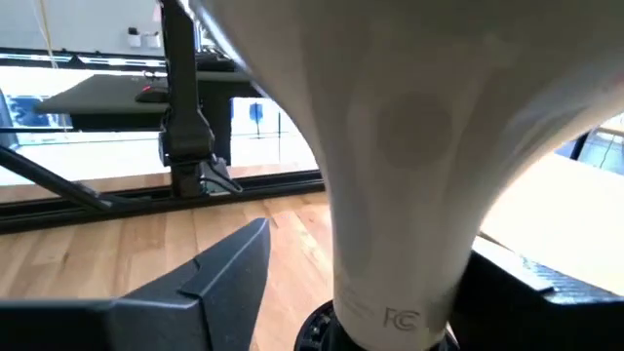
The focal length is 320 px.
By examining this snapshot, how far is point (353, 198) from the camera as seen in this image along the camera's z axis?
0.067 m

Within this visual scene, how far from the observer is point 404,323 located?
7.7 centimetres

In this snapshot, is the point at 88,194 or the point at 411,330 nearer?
the point at 411,330

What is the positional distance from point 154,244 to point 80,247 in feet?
0.325

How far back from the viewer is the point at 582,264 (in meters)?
0.538

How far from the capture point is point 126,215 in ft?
1.721

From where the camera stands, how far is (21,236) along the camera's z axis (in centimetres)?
45.8

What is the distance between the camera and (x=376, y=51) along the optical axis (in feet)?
0.159

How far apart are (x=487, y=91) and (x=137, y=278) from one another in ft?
1.499

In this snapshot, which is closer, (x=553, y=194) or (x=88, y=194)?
(x=88, y=194)

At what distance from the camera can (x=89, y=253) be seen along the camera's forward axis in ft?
1.425

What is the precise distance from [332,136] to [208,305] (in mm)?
40

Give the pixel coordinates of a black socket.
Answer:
(322, 335)

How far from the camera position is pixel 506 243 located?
22.76 inches

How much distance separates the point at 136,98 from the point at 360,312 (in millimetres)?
861

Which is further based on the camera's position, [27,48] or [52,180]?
[27,48]

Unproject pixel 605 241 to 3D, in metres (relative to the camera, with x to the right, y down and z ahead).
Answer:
(0.566, 0.126, 0.617)

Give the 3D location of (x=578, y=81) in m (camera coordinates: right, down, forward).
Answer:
(0.040, -0.015, 0.048)
